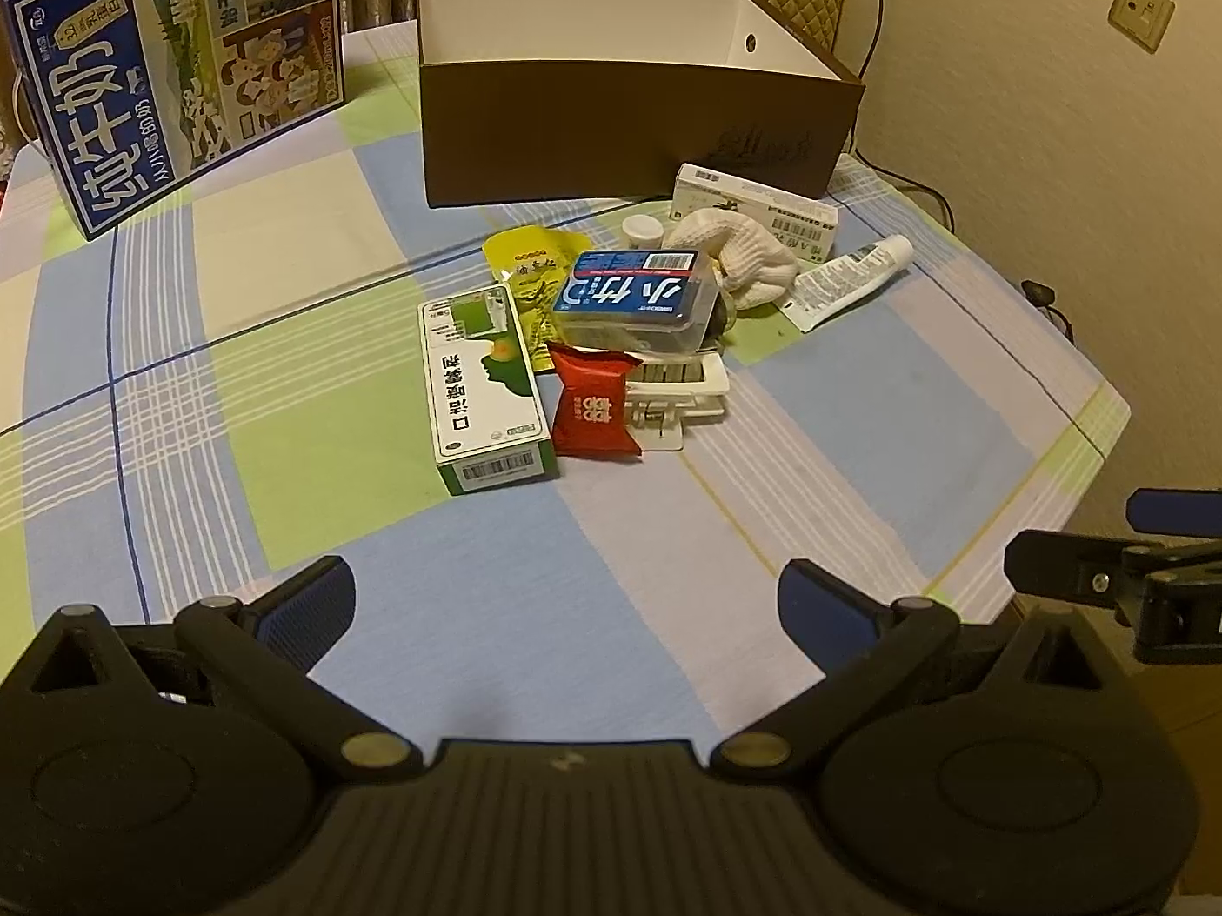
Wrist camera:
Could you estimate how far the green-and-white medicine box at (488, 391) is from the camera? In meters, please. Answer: 0.320
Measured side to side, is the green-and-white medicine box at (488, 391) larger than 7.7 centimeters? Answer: No.
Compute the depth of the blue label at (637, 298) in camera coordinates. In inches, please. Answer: 13.2
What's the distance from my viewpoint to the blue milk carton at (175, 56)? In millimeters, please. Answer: 380
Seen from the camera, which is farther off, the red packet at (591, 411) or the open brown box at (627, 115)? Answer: open brown box
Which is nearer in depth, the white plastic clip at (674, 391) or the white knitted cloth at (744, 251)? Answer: white plastic clip
